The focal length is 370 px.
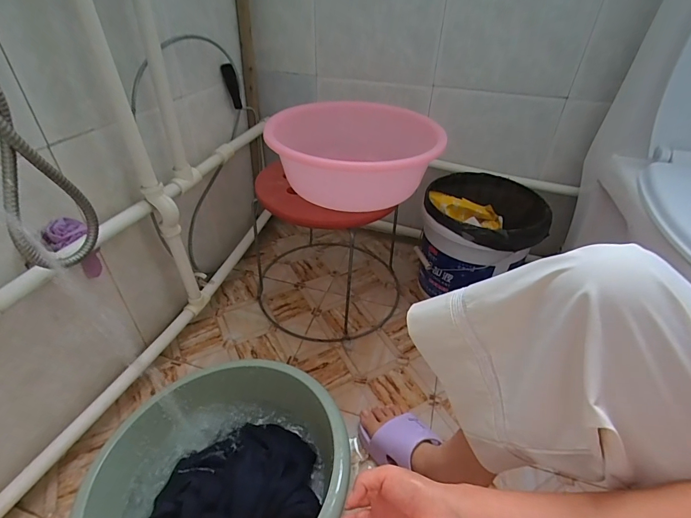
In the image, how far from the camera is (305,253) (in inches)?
41.11

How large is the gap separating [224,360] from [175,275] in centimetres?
21.6

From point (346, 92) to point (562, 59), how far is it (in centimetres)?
50.4

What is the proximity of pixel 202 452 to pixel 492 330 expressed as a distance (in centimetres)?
47.1

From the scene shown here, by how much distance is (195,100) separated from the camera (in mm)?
769

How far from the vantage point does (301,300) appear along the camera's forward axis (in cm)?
90.3

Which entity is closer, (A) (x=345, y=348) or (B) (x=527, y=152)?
(A) (x=345, y=348)

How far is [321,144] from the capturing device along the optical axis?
2.654 feet

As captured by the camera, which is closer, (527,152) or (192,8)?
(192,8)

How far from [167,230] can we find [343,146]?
0.410 m

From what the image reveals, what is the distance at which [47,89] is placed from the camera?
500 millimetres

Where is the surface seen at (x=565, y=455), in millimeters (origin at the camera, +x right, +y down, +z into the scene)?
(208, 186, 347)

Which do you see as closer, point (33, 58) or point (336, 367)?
point (33, 58)

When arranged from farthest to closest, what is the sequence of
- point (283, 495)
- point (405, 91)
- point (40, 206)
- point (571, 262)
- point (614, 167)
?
point (405, 91) → point (614, 167) → point (40, 206) → point (283, 495) → point (571, 262)

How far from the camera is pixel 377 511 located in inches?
15.83

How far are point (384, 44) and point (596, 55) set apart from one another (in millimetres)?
466

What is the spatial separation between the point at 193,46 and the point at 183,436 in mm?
708

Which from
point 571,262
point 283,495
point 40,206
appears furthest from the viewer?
point 40,206

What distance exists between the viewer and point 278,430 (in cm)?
59.3

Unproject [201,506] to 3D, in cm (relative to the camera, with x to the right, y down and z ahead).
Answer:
(-19.1, 32.7, 48.4)

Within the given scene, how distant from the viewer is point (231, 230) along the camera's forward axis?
100.3 centimetres

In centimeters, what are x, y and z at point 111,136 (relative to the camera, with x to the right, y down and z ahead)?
(-37.9, -19.9, 59.5)

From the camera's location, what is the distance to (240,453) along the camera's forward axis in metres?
0.532
